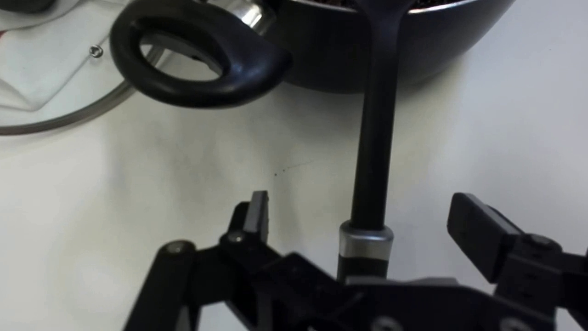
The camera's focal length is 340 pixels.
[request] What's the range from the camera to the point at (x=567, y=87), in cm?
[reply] Around 26.5 cm.
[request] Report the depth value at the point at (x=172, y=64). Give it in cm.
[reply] The point at (x=172, y=64) sits about 27.2 cm away.
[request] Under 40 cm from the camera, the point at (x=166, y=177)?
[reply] yes
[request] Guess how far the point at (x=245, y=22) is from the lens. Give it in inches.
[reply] Looks like 6.6 in.
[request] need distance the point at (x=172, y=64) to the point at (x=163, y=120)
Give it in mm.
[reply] My estimate is 49 mm.
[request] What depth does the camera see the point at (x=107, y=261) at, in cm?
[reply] Depth: 22.8 cm.
